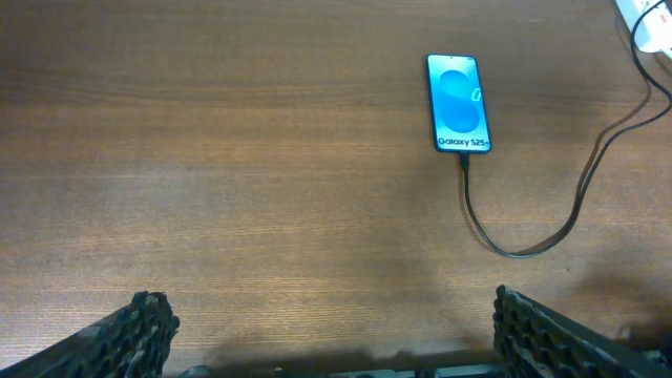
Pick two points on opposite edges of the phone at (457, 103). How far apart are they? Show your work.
Real size: about 7.6 cm
Edges: (431, 106), (483, 101)
Size in pixels = sqrt((483 - 431)^2 + (106 - 101)^2) = 52 px
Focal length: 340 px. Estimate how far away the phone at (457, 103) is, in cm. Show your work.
Depth = focal length * real size / size in pixels = 340 * 7.6 / 52 = 49.7 cm
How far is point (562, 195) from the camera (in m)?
0.446
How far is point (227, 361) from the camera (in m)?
0.342
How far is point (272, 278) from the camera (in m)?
0.374
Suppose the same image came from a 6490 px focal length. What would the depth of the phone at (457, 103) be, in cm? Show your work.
Depth = focal length * real size / size in pixels = 6490 * 7.6 / 52 = 948.5 cm
